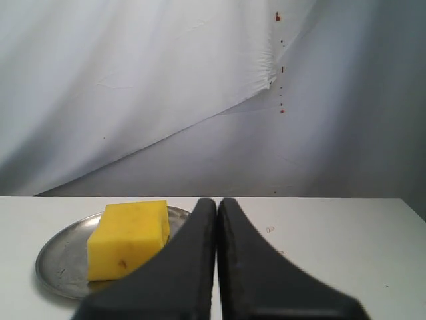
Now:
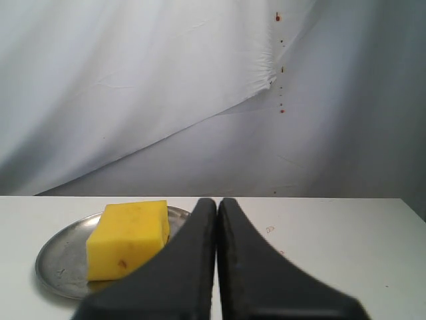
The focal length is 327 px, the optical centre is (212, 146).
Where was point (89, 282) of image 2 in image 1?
[89, 282]
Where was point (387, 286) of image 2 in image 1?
[386, 286]
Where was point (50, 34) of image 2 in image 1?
[50, 34]
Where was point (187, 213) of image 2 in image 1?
[187, 213]
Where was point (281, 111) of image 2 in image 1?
[281, 111]
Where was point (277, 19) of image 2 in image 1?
[277, 19]
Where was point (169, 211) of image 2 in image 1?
[169, 211]
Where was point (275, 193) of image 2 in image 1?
[275, 192]
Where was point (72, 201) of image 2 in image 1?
[72, 201]
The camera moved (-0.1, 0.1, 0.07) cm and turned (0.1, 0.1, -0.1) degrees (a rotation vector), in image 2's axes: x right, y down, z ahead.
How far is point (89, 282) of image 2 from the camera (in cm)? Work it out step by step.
Match in image 1: (89, 282)
Lens distortion: small
With the camera's turn undone = (89, 282) rotated by (-0.1, -0.1, 0.1) degrees = (88, 283)
Shift in x = 88 − 89 = -1 px, too small to triangulate
Estimated depth ≈ 46.6 cm
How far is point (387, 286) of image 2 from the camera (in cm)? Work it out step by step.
Match in image 1: (386, 286)
Lens distortion: small
With the camera's turn undone = (386, 286) rotated by (-0.1, -0.1, 0.1) degrees = (385, 287)
Shift in x = 385 − 387 = -2 px, too small to triangulate
Estimated depth ≈ 44.7 cm
